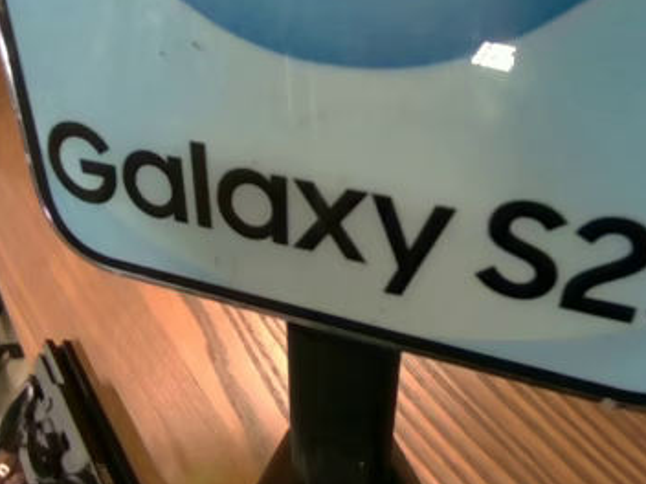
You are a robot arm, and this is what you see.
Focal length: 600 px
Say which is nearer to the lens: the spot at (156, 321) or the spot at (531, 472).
the spot at (531, 472)
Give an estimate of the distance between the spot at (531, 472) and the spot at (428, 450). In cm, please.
~4.4 centimetres
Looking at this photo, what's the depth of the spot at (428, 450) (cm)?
~24.9 centimetres
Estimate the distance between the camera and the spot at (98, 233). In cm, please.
~6.3 centimetres
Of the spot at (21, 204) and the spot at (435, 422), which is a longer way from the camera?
the spot at (21, 204)
